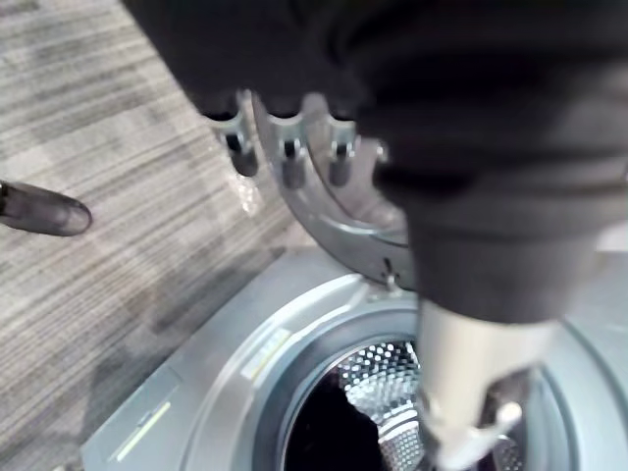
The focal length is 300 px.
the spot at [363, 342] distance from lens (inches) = 17.8
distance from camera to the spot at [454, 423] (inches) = 2.8
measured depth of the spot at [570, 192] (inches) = 1.8
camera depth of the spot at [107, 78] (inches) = 20.1
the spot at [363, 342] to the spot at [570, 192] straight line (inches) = 17.2
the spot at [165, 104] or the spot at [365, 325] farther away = spot at [165, 104]
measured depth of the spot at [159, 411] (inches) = 18.0
